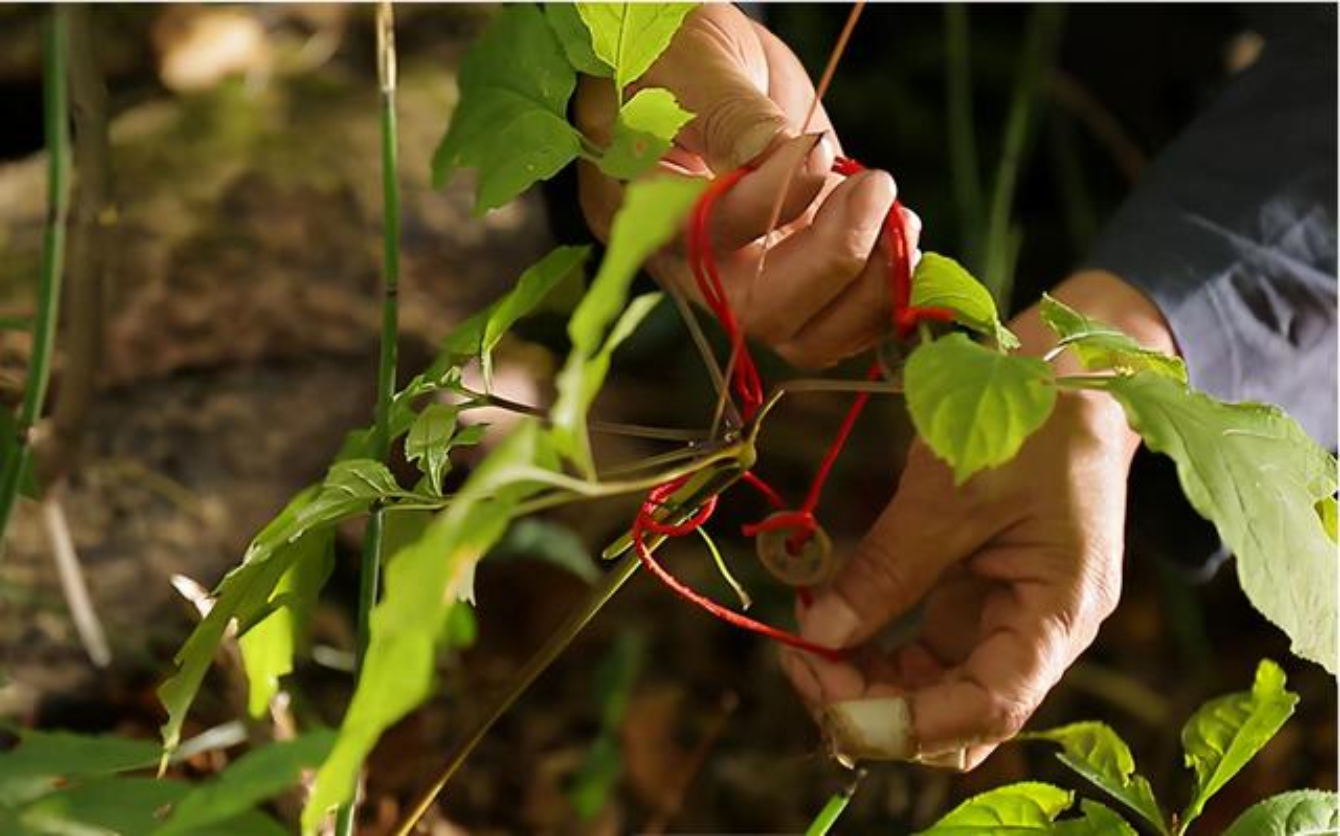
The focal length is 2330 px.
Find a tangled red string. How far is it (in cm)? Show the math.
Location: (754, 401)
Endpoints: (721, 619), (838, 158)
Size in the image = sqrt((838 - 721)^2 + (619 - 158)^2) = 476 px
True size ≈ 15.3 cm
Depth = focal length * true size / size in the image = 2330 * 15.3 / 476 = 74.9 cm
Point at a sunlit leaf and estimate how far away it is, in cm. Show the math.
Location: (1251, 497)
Endpoints: (1146, 371), (1334, 671)
Size in the image = sqrt((1334 - 1146)^2 + (671 - 371)^2) = 354 px
True size ≈ 10.0 cm
Depth = focal length * true size / size in the image = 2330 * 10.0 / 354 = 65.8 cm
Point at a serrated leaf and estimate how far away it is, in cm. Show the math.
Location: (610, 300)
Endpoints: (555, 445), (664, 177)
Size in the image = sqrt((664 - 555)^2 + (445 - 177)^2) = 289 px
True size ≈ 7.1 cm
Depth = focal length * true size / size in the image = 2330 * 7.1 / 289 = 57.2 cm
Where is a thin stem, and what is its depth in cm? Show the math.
Location: (589, 424)
Endpoints: (461, 392), (706, 438)
Size in the image = sqrt((706 - 461)^2 + (438 - 392)^2) = 249 px
True size ≈ 7.8 cm
Depth = focal length * true size / size in the image = 2330 * 7.8 / 249 = 73.0 cm
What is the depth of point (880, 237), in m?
0.759
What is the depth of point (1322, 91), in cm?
105.5
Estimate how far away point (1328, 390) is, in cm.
104.3
